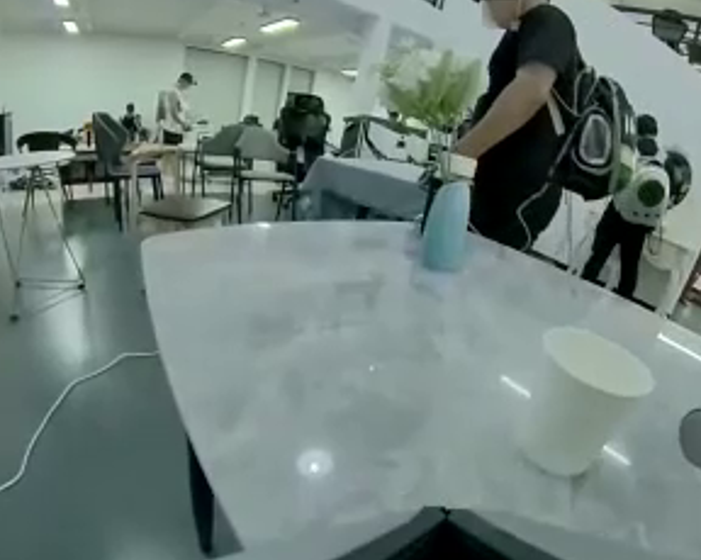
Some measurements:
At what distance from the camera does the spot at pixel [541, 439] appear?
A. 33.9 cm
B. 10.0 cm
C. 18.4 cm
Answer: C. 18.4 cm
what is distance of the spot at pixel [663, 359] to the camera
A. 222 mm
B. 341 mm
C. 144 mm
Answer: B. 341 mm
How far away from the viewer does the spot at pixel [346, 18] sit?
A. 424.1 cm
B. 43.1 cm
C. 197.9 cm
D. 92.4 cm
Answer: A. 424.1 cm
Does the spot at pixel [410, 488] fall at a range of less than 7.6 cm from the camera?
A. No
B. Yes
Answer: A. No
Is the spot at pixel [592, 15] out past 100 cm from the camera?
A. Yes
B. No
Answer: A. Yes
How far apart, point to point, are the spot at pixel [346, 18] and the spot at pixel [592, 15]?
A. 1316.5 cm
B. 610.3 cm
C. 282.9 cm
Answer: C. 282.9 cm
